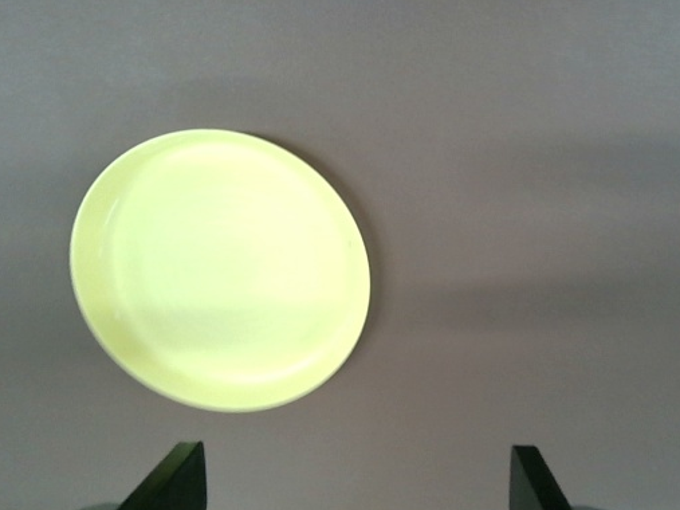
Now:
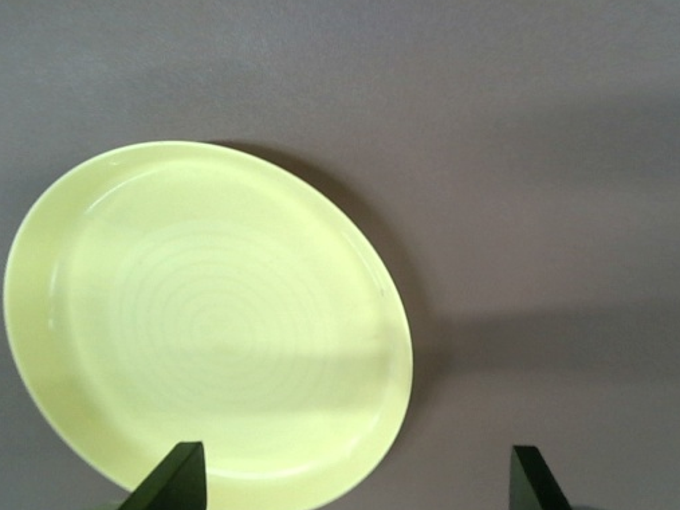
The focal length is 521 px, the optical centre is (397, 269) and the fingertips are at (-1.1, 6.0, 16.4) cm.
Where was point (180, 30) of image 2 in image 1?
[220, 51]
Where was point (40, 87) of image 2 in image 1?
[111, 86]
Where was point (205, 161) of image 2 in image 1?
[235, 145]
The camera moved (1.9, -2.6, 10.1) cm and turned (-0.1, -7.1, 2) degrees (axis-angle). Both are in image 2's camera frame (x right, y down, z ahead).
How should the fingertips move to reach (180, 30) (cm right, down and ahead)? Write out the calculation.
In image 1: (220, 51)
Lens distortion: small
Corrected for the turn = (220, 51) rotated by (0.1, 7.1, -2) degrees = (282, 62)
Parallax in x = 282 - 180 = 102 px
Pixels from centre = 282 - 397 = -115 px
Depth = (focal length · move right - pixels from centre · move ahead) / parallax = (521 · 1.9 - (-115) · 10.1) / 102 = (989.9 - (-1161.5)) / 102 = 2151.4 / 102 = 21.1 cm
Right of the camera ≈ -8.9 cm
Down from the camera ≈ -9.8 cm
Offset = (right, down, depth) - fingertips = (-8.9, -9.8, 21.1) - (-1.1, 6.0, 16.4) = (-7.8, -15.8, 4.7) cm
Between the fingers? no
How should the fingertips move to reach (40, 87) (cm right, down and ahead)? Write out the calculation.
In image 1: (111, 86)
Lens distortion: small
Corrected for the turn = (111, 86) rotated by (0.1, 7.1, -2) degrees = (184, 104)
Parallax in x = 184 - 40 = 144 px
Pixels from centre = 184 - 397 = -213 px
Depth = (focal length · move right - pixels from centre · move ahead) / parallax = (521 · 1.9 - (-213) · 10.1) / 144 = (989.9 - (-2151.3)) / 144 = 3141.2 / 144 = 21.8 cm
Right of the camera ≈ -15.1 cm
Down from the camera ≈ -7.7 cm
Offset = (right, down, depth) - fingertips = (-15.1, -7.7, 21.8) - (-1.1, 6.0, 16.4) = (-14.0, -13.7, 5.4) cm
Between the fingers? no
